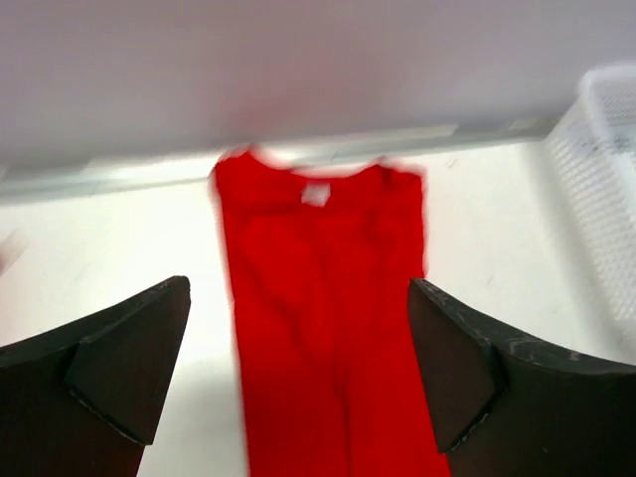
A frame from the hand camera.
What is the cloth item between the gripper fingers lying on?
The cloth item is lying on a white, flat surface.
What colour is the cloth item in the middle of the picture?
The cloth item is bright red.
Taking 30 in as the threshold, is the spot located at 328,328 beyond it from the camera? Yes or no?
no
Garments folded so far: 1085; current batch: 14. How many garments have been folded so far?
1085 garments
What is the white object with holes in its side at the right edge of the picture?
Basket
